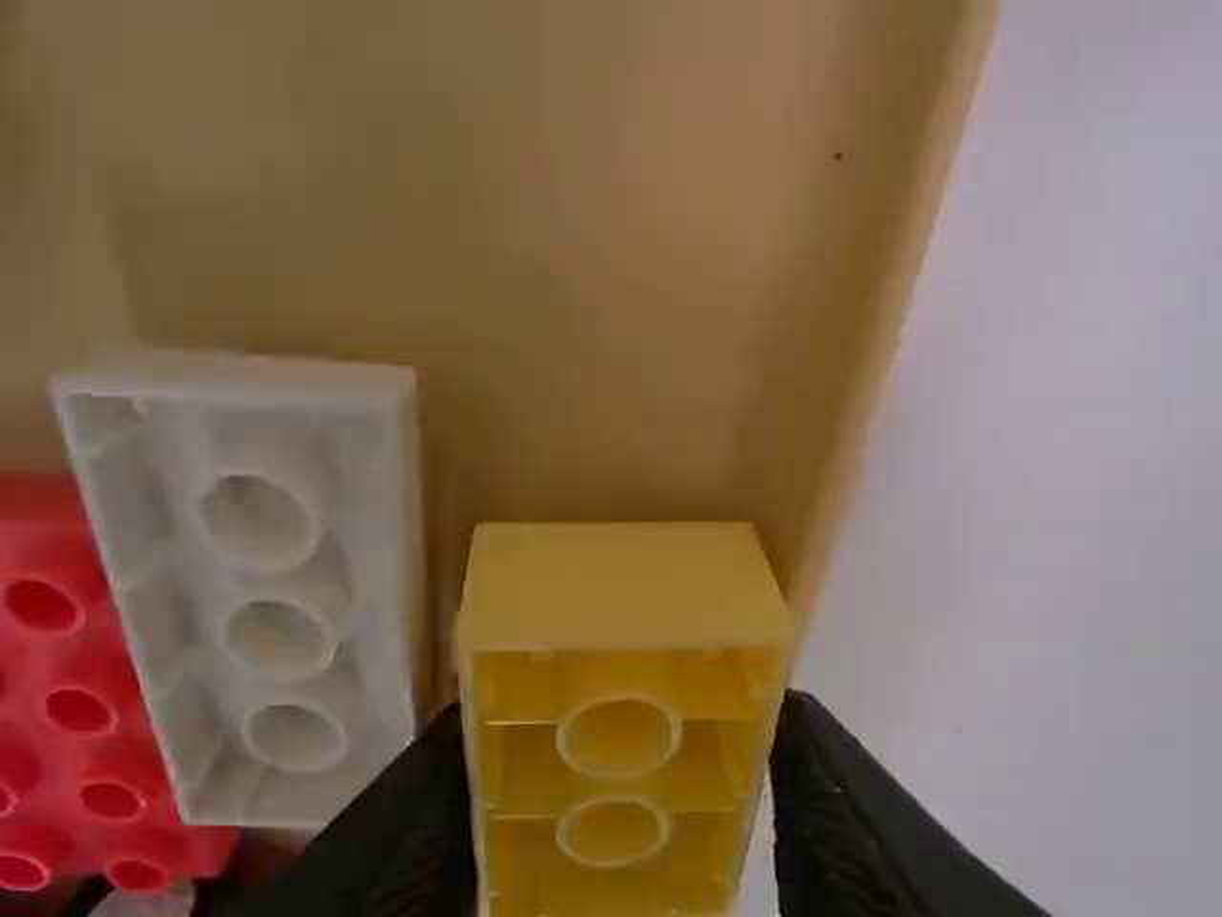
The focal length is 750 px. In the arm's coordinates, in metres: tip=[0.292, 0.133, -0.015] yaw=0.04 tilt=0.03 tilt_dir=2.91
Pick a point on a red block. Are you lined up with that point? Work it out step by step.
Red block: at (75, 660)
Spot straight below the gripper: (631, 736)
Gap right in the image: about -0.064 m
Gap up in the image: about 0.015 m
Image right, in the arm's axes = (cos(yaw), sin(yaw)) = (cos(0.04), sin(0.04)) = (0.999, 0.040)
Image up, in the arm's axes = (-sin(yaw), cos(yaw)) = (-0.040, 0.999)
Move = gap right * image right + gap up * image up = -0.064 * (0.999, 0.040) + 0.015 * (-0.040, 0.999) = (-0.065, 0.012) m
New position = tip + move = (0.292, 0.133) + (-0.065, 0.012) = (0.227, 0.145) m
Length of the move = sqrt((-0.065)^2 + 0.012^2) = 0.066 m
Lined up (within 0.02 m)? 0.066 >= 0.02, so no
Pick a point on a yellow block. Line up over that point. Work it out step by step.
Yellow block: at (631, 591)
Spot straight below the gripper: (631, 736)
Gap right in the image: about 0.000 m
Gap up in the image: about 0.029 m
Image right, in the arm's axes = (cos(yaw), sin(yaw)) = (cos(0.04), sin(0.04)) = (0.999, 0.040)
Image up, in the arm's axes = (-sin(yaw), cos(yaw)) = (-0.040, 0.999)
Move = gap right * image right + gap up * image up = 0.000 * (0.999, 0.040) + 0.029 * (-0.040, 0.999) = (-0.001, 0.029) m
New position = tip + move = (0.292, 0.133) + (-0.001, 0.029) = (0.291, 0.162) m
Length of the move = sqrt((-0.001)^2 + 0.029^2) = 0.029 m
Lined up already (within 0.02 m)? 0.029 >= 0.02, so no
